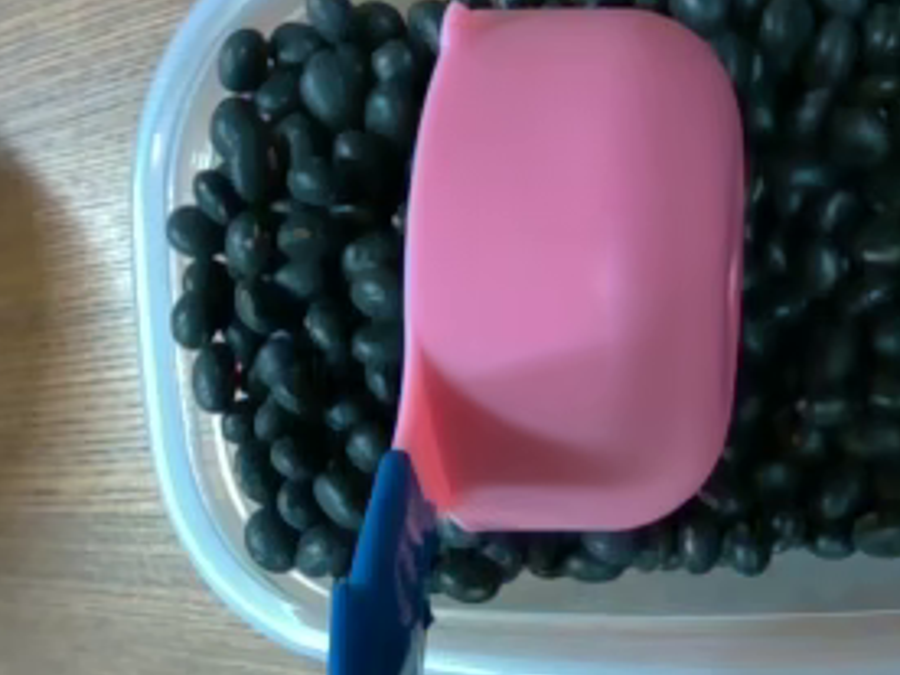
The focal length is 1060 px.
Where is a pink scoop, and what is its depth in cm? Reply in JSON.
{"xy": [575, 210], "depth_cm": 12.8}
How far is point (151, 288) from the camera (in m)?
0.18
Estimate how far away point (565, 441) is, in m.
0.13
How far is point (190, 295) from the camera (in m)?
0.17
